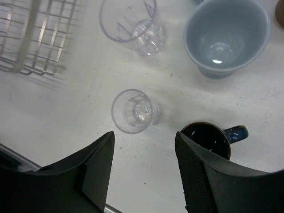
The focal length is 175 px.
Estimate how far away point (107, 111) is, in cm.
33.9
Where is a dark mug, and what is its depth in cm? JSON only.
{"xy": [206, 139], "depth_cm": 22.1}
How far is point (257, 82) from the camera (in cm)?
25.9
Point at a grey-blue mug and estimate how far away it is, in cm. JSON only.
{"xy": [226, 33], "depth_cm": 22.4}
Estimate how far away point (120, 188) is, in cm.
32.7
